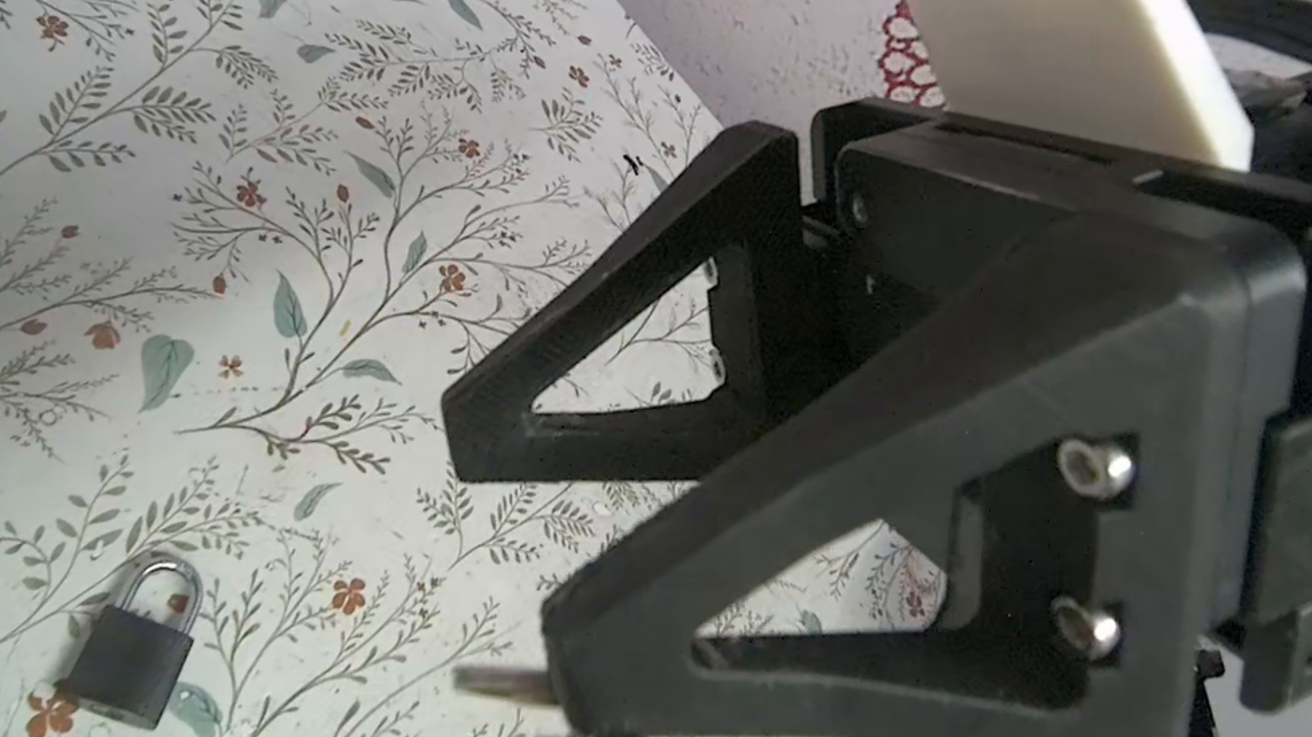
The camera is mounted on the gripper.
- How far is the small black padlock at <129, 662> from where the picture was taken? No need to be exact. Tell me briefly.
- From the viewpoint of this photo, the small black padlock at <129, 662> is 30cm away.
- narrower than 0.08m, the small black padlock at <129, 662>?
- Yes.
